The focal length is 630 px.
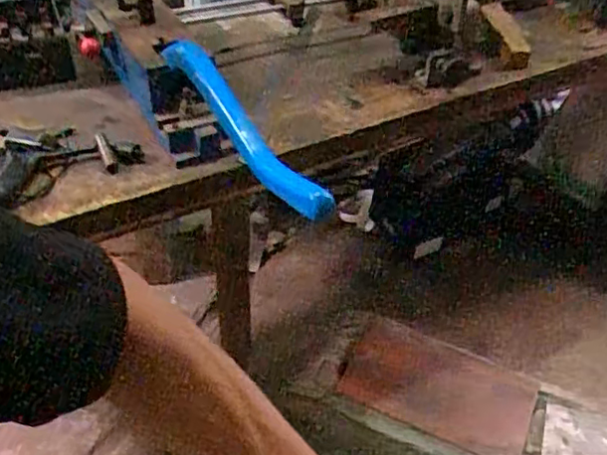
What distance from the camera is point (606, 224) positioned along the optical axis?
183.8 cm

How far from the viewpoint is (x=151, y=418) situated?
4.696ft

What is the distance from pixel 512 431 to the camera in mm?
1363

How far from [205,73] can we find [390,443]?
0.911 m

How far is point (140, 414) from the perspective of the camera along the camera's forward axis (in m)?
1.435

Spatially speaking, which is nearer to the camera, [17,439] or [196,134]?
[196,134]

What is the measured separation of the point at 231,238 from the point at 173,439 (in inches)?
18.78

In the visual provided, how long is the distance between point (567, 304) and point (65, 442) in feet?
4.754

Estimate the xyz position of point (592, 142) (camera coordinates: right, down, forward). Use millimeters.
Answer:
(738, -217, 1613)

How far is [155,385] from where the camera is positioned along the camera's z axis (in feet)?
4.718

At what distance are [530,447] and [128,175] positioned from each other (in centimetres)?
99.2

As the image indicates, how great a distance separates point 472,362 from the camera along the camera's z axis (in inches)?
60.18

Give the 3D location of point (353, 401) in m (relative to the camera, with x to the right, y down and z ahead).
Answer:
(0.114, 0.397, 1.437)

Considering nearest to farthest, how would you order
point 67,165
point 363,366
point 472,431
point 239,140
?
point 239,140 → point 67,165 → point 472,431 → point 363,366

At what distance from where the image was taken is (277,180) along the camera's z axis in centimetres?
76.3

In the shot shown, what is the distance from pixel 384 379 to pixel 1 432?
881 millimetres

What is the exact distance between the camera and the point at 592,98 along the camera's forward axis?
1.469 metres

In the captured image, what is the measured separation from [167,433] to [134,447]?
3.13 inches

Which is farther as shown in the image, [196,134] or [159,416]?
[159,416]

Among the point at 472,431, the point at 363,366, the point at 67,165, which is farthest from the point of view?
the point at 363,366

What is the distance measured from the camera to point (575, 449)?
1333mm

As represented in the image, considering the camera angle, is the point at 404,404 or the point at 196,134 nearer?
the point at 196,134

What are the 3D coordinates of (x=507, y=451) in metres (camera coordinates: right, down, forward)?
(0.430, 0.472, 1.330)
